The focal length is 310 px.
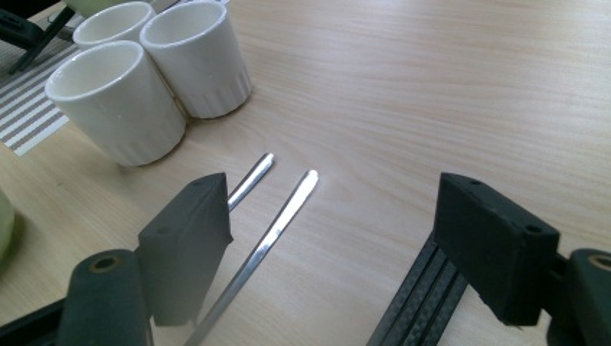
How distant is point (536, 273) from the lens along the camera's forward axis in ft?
0.221

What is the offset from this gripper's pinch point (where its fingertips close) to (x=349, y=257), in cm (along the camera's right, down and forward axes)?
(1.4, 3.8, 5.1)

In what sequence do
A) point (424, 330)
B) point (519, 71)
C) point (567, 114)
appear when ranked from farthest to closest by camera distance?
1. point (519, 71)
2. point (567, 114)
3. point (424, 330)

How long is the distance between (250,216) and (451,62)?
7.64 inches

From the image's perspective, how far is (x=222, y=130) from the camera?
24.2cm

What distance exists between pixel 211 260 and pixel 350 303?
0.088m

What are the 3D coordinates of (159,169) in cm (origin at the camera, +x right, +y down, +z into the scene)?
(-10.7, -0.2, 22.9)

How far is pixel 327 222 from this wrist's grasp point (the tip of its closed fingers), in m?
0.069

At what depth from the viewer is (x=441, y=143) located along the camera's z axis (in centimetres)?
19.8

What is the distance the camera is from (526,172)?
0.574 feet

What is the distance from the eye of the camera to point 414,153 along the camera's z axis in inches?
7.74

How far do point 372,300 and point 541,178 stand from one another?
116mm

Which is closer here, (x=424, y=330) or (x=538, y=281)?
(x=538, y=281)

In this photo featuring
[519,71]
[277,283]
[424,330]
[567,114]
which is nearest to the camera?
[424,330]

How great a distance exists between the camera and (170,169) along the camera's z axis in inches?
8.91

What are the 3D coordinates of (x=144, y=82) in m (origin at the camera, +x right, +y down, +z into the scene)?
(-0.102, -0.057, 0.199)

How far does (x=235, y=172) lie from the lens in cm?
21.3

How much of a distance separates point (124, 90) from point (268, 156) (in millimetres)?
96

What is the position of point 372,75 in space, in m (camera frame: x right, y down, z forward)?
(0.054, -0.078, 0.252)

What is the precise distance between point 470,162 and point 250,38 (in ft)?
0.809

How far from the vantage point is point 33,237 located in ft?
0.690

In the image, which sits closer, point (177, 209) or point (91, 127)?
point (177, 209)

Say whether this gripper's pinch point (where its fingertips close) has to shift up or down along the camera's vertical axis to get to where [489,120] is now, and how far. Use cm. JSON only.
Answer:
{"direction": "up", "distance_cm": 4.0}

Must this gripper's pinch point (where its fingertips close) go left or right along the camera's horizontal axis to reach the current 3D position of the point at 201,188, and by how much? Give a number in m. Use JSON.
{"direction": "left", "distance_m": 0.038}

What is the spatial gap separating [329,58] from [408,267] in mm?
193

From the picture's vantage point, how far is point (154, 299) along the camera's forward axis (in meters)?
0.067

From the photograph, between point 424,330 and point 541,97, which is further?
point 541,97
